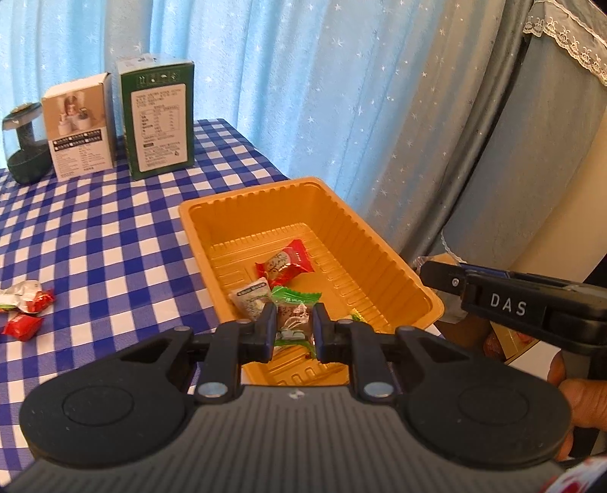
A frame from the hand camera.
[request] how far is it the white box @ (x=80, y=129) to the red packet @ (x=285, y=264)
Use cm.
[reply] About 46.3 cm, straight-line.
[request] how far is it the starred blue curtain @ (x=304, y=76) to the blue checked tablecloth @ (x=114, y=235)
Use cm.
[reply] About 67.0 cm, straight-line.
[request] how far is it the green-wrapped snack @ (x=294, y=317) to the orange tray @ (x=383, y=243)
Use cm.
[reply] About 22.8 cm, straight-line.
[request] how far is it the pale packet @ (x=250, y=300) to the green box @ (x=159, y=121)
Use cm.
[reply] About 34.1 cm, straight-line.
